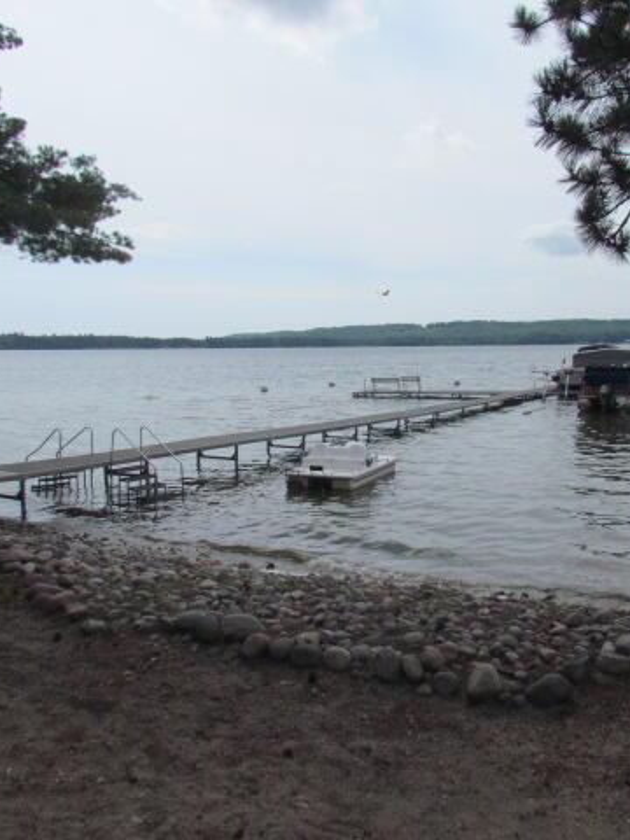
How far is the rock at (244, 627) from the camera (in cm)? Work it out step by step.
Endpoints: (220, 627), (262, 627)
True size ~ 28.9 cm
Size in pixels = 262 - 220 = 42 px
Focal length ~ 800 px
Distance from the camera = focal length * true size / size in pixels = 800 * 28.9 / 42 = 550.5 cm
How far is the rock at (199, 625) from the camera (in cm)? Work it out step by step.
Endpoints: (172, 624), (220, 625)
True size ~ 33.4 cm
Size in pixels = sqrt((220 - 172)**2 + (625 - 624)**2) = 48 px
Distance from the camera = focal length * true size / size in pixels = 800 * 33.4 / 48 = 556.7 cm
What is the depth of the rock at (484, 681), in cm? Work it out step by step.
Endpoints: (484, 662), (484, 701)
True size ~ 23.2 cm
Size in pixels = 701 - 662 = 39 px
Distance from the camera = focal length * true size / size in pixels = 800 * 23.2 / 39 = 475.9 cm
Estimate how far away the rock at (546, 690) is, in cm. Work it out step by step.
Endpoints: (526, 690), (573, 690)
True size ~ 27.5 cm
Size in pixels = 573 - 526 = 47 px
Distance from the camera = focal length * true size / size in pixels = 800 * 27.5 / 47 = 468.1 cm
